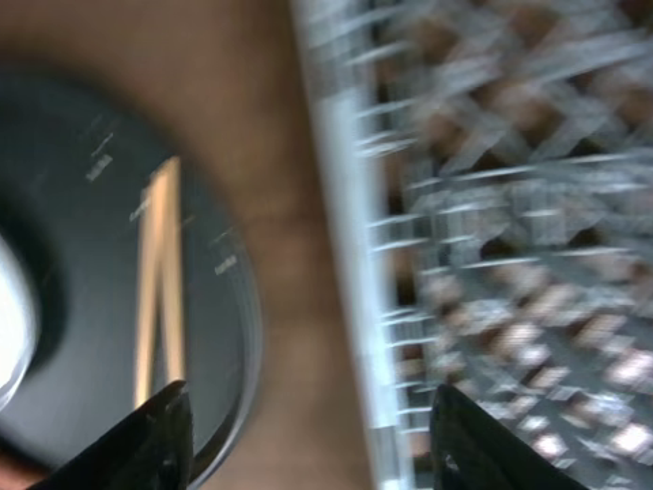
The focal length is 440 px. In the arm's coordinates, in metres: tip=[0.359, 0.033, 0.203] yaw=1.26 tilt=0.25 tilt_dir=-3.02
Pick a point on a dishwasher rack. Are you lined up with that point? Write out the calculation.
Dishwasher rack: pixel (531, 123)
Where the gripper would land: (338, 232)
Offset right in the image ≈ 0.114 m
Offset up in the image ≈ 0.071 m
Image right, in the arm's axes = (cos(yaw), sin(yaw)) = (cos(1.26), sin(1.26)) = (0.306, 0.952)
Image up, in the arm's axes = (-sin(yaw), cos(yaw)) = (-0.952, 0.306)
Move = offset right * image right + offset up * image up = 0.114 * (0.306, 0.952) + 0.071 * (-0.952, 0.306) = (-0.033, 0.130) m
Target = tip + move = (0.359, 0.033) + (-0.033, 0.130) = (0.326, 0.163) m
Distance to move = sqrt((-0.033)^2 + 0.130^2) = 0.134 m
Lined up (within 0.02 m)? 0.134 >= 0.02, so no
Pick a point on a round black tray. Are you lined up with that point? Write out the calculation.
Round black tray: pixel (4, 134)
Where the gripper would land: (338, 232)
Offset right in the image ≈ -0.238 m
Offset up in the image ≈ 0.065 m
Image right, in the arm's axes = (cos(yaw), sin(yaw)) = (cos(1.26), sin(1.26)) = (0.306, 0.952)
Image up, in the arm's axes = (-sin(yaw), cos(yaw)) = (-0.952, 0.306)
Move = offset right * image right + offset up * image up = -0.238 * (0.306, 0.952) + 0.065 * (-0.952, 0.306) = (-0.135, -0.207) m
Target = tip + move = (0.359, 0.033) + (-0.135, -0.207) = (0.224, -0.174) m
Distance to move = sqrt((-0.135)^2 + (-0.207)^2) = 0.247 m
Lined up (within 0.02 m)? 0.247 >= 0.02, so no
